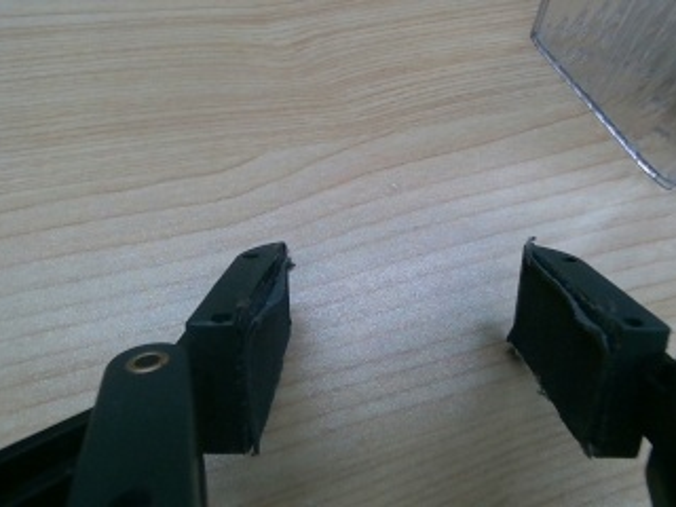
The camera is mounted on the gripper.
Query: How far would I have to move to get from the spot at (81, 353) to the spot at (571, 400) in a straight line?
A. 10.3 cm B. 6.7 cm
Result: A
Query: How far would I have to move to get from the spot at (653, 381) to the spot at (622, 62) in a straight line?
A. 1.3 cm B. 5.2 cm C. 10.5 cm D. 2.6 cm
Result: C
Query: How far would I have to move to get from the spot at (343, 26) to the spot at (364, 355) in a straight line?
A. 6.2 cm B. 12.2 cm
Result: B
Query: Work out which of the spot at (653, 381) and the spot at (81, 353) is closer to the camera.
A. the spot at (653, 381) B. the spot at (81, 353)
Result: A
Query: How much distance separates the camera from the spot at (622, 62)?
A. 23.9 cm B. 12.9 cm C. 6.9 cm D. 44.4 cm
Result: B
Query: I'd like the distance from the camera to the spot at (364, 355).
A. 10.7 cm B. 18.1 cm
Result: A
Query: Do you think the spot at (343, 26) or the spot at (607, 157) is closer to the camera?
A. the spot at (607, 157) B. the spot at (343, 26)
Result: A
